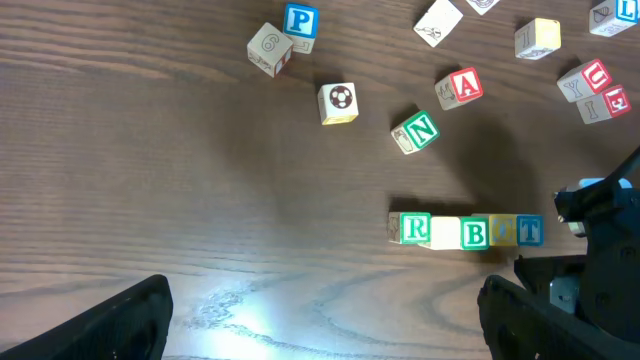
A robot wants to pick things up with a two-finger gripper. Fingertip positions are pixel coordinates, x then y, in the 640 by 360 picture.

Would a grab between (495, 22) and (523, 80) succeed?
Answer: No

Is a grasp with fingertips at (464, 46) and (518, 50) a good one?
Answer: No

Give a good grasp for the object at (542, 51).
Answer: [[509, 17], [535, 75]]

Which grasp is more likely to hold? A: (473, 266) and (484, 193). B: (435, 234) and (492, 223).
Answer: A

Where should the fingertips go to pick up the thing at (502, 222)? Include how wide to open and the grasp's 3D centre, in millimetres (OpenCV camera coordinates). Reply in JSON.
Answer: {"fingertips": [[460, 203], [460, 256]], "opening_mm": 53, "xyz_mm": [140, 50, 329]}

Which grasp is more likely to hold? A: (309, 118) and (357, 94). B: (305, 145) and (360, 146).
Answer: A

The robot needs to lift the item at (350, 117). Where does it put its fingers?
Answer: [[307, 109], [360, 106]]

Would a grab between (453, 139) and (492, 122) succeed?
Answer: No

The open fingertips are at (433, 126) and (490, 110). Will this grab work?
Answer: No

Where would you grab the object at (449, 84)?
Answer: [[436, 67], [469, 117]]

